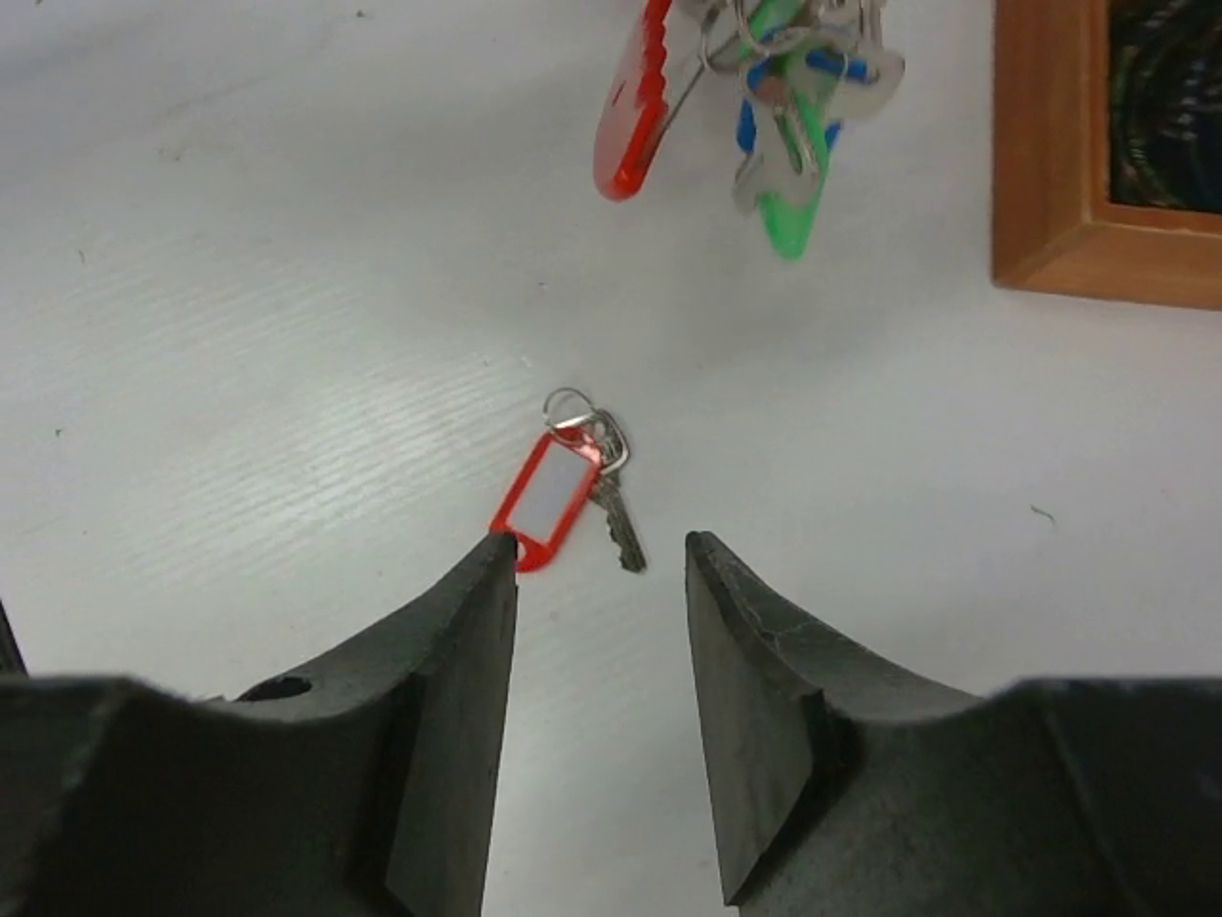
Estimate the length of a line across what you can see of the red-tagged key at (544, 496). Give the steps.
Physical size ≈ 2.2 cm
Endpoints: (517, 480), (578, 516)
Size in the image = √((578 − 517)² + (516 − 480)²) = 71 px
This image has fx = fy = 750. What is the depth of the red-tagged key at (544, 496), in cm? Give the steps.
Depth = focal length × physical size ÷ size in the image = 750 × 2.2 ÷ 71 = 23.2 cm
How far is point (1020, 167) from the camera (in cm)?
23.5
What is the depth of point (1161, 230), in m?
0.199
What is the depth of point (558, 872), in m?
0.218
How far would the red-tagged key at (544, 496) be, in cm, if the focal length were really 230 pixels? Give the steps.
Depth = focal length × physical size ÷ size in the image = 230 × 2.2 ÷ 71 = 7.1 cm
